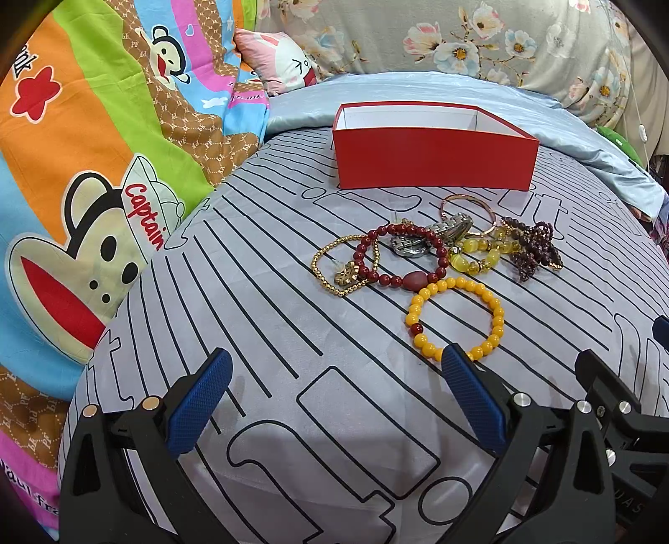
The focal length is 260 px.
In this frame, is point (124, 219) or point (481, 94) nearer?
point (124, 219)

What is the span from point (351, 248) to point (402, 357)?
97 millimetres

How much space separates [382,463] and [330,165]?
317mm

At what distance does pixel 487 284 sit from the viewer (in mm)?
157

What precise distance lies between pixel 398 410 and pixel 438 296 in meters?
0.079

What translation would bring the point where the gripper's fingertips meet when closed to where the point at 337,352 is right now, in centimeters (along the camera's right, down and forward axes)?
(0.2, 1.0, 1.0)

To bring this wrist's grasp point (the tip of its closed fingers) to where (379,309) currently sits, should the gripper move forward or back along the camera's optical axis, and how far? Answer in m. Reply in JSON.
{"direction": "forward", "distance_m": 0.026}

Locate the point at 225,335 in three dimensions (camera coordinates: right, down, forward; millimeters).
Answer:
(-72, 42, 156)

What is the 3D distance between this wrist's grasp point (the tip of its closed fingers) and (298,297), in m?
0.051

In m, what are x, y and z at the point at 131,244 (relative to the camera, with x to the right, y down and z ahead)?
(-0.217, -0.030, 0.211)

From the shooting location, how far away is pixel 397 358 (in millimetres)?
132

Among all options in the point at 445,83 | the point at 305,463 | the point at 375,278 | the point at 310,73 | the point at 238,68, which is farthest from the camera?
the point at 310,73

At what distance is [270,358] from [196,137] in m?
0.427

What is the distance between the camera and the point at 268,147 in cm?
41.7

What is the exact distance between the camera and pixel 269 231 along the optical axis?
22.7 centimetres

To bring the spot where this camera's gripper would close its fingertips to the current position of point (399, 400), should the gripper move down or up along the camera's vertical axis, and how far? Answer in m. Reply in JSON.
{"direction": "down", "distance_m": 0.030}

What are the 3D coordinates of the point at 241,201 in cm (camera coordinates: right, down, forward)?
(-10.7, -8.1, 27.7)

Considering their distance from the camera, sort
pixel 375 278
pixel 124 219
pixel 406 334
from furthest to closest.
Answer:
1. pixel 124 219
2. pixel 375 278
3. pixel 406 334

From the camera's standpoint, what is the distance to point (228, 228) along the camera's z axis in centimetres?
23.9

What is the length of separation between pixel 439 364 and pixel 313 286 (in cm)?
9.7

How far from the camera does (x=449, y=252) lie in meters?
0.177

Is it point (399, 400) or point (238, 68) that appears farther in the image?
point (238, 68)

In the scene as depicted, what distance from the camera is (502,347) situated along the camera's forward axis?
12.2 centimetres

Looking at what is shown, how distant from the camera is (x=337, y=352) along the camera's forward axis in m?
0.141

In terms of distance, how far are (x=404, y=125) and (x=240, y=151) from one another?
0.973 feet

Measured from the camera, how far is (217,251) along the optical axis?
21.8 centimetres

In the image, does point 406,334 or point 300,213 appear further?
point 300,213
